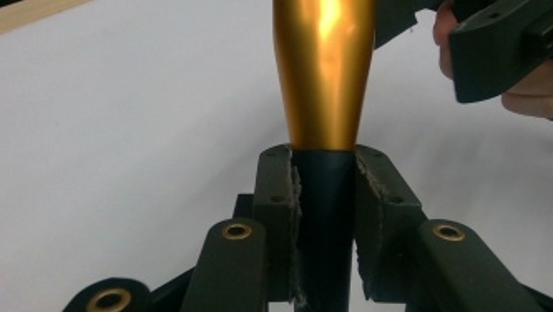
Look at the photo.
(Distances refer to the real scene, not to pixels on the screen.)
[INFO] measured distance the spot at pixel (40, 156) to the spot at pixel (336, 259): 24 cm
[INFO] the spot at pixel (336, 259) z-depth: 8 cm
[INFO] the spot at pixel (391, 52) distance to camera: 37 cm
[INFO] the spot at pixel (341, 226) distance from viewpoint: 8 cm
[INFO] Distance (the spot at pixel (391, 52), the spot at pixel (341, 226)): 33 cm
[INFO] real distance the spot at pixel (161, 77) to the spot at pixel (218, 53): 6 cm
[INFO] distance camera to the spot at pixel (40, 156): 25 cm
